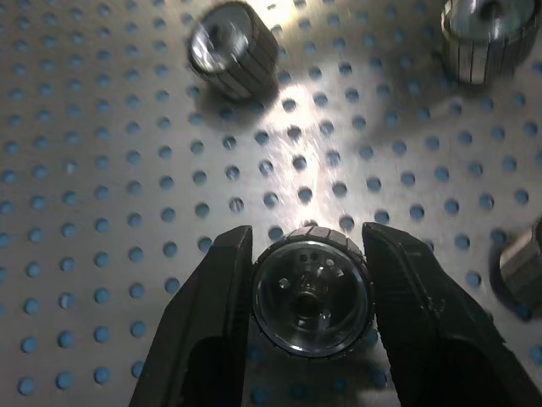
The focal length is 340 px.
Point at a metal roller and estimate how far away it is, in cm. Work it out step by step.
Location: (234, 50)
Endpoints: (202, 77), (266, 28)
Size in pixels = √((266 - 202)² + (77 - 28)²) = 81 px
Actual size ≈ 3.5 cm
Depth = focal length × actual size / size in pixels = 340 × 3.5 / 81 = 14.7 cm
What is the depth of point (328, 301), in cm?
9.7
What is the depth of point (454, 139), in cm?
14.3
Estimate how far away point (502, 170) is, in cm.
13.7
